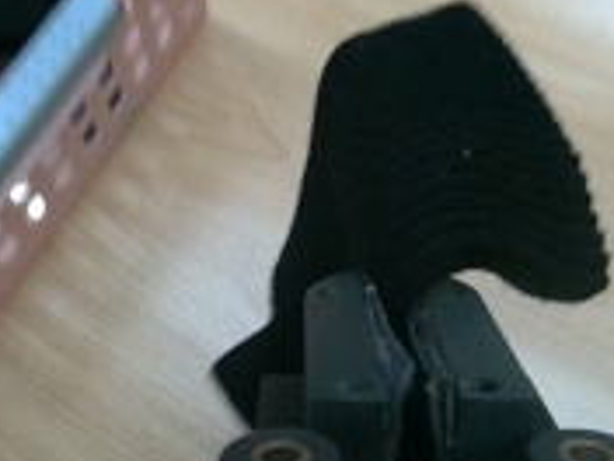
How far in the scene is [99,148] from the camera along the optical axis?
0.262 m

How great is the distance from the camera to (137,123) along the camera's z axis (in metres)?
0.278

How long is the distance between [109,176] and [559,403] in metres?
0.172

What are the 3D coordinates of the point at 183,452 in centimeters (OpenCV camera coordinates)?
(-3.9, 7.0, 23.7)

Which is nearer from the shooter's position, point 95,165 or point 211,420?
point 211,420

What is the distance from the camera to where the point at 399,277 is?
4.18 inches

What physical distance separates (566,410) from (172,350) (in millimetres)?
131

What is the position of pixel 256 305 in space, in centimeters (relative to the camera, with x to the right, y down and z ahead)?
(-1.7, 2.5, 25.4)

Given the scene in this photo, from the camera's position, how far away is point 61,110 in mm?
197

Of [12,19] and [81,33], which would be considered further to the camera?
[12,19]

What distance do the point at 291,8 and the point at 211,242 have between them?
3.89 inches

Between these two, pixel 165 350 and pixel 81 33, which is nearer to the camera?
pixel 81 33

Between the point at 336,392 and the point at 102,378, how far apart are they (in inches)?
7.26

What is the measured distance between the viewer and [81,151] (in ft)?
0.822

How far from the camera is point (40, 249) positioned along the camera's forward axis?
0.257 metres

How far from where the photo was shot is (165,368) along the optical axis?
0.247m

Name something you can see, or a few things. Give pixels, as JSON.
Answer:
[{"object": "ribbed black sock", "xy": [444, 162]}]

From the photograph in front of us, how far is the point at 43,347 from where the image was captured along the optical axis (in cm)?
24.9
